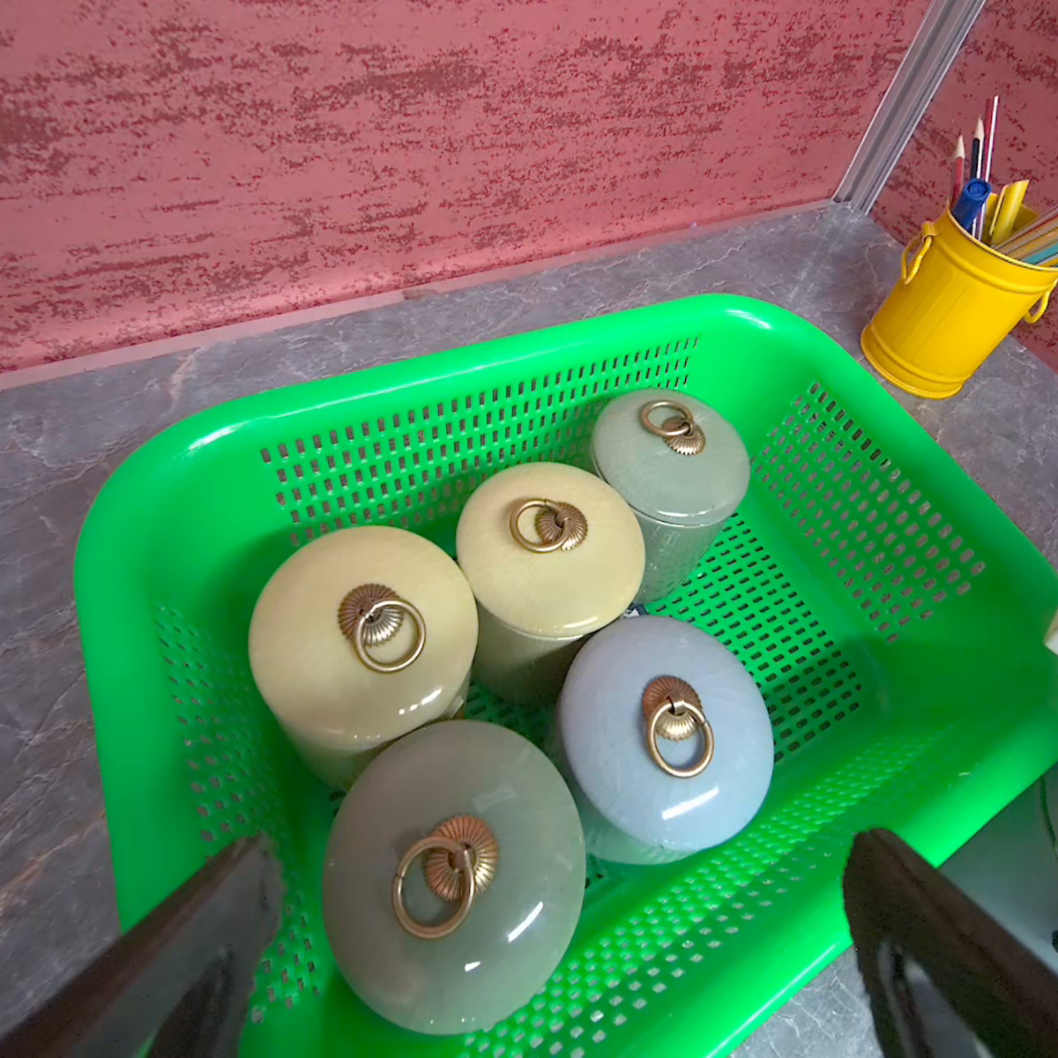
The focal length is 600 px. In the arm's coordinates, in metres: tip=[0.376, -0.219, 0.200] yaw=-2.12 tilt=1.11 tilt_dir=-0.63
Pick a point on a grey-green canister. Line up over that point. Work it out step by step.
Grey-green canister: at (451, 877)
Where the gripper would land: (505, 920)
Gap right in the image ≈ -0.017 m
Gap up in the image ≈ 0.010 m
Image right, in the arm's axes = (cos(yaw), sin(yaw)) = (cos(-2.12), sin(-2.12)) = (-0.522, -0.853)
Image up, in the arm's axes = (-sin(yaw), cos(yaw)) = (0.853, -0.522)
Move = gap right * image right + gap up * image up = -0.017 * (-0.522, -0.853) + 0.010 * (0.853, -0.522) = (0.017, 0.009) m
Goal = tip + move = (0.376, -0.219) + (0.017, 0.009) = (0.393, -0.210) m
Distance to move = sqrt(0.017^2 + 0.009^2) = 0.019 m
Already lined up (within 0.02 m)? 0.019 < 0.02, so yes
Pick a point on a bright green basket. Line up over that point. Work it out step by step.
Bright green basket: at (417, 366)
Where the gripper would land: (505, 920)
Gap right in the image ≈ -0.054 m
Gap up in the image ≈ 0.207 m
Image right, in the arm's axes = (cos(yaw), sin(yaw)) = (cos(-2.12), sin(-2.12)) = (-0.522, -0.853)
Image up, in the arm's axes = (-sin(yaw), cos(yaw)) = (0.853, -0.522)
Move = gap right * image right + gap up * image up = -0.054 * (-0.522, -0.853) + 0.207 * (0.853, -0.522) = (0.205, -0.062) m
Goal = tip + move = (0.376, -0.219) + (0.205, -0.062) = (0.581, -0.281) m
Distance to move = sqrt(0.205^2 + (-0.062)^2) = 0.214 m
Already lined up (within 0.02 m)? 0.214 >= 0.02, so no
